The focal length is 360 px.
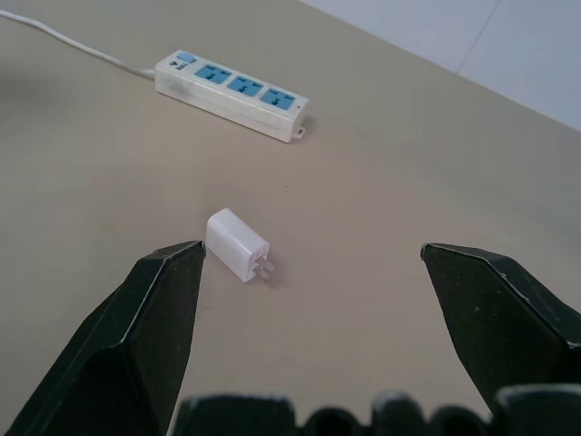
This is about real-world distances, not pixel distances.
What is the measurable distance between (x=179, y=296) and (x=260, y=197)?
229 mm

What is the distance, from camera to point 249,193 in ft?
1.006

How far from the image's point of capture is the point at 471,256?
0.257ft

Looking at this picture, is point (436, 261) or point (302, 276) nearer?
point (436, 261)

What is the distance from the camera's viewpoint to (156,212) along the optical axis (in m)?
0.270

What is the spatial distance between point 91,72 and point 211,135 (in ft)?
0.494

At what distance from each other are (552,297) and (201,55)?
456 millimetres

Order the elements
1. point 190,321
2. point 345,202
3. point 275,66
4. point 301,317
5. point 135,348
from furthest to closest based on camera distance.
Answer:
point 275,66
point 345,202
point 301,317
point 190,321
point 135,348

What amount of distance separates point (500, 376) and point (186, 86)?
14.12 inches

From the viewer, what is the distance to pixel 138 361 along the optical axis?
6.0cm

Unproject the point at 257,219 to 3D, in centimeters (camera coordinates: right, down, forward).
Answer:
(-2.3, 0.2, 28.7)

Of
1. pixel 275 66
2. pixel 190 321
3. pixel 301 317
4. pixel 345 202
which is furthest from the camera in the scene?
pixel 275 66

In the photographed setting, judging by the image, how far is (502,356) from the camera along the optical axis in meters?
0.070

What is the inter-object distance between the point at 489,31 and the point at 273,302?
0.556 meters

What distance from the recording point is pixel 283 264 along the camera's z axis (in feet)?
0.862

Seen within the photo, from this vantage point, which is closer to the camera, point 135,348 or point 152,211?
point 135,348

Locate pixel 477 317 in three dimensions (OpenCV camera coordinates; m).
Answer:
(0.041, 0.022, 0.077)

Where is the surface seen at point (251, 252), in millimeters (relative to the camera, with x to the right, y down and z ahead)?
(-22, 23, 227)

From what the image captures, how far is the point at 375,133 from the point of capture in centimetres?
41.7

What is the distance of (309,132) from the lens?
38.8cm

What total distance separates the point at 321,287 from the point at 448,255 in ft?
0.570

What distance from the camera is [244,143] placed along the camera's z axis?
0.353 metres

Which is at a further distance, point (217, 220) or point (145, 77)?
point (145, 77)
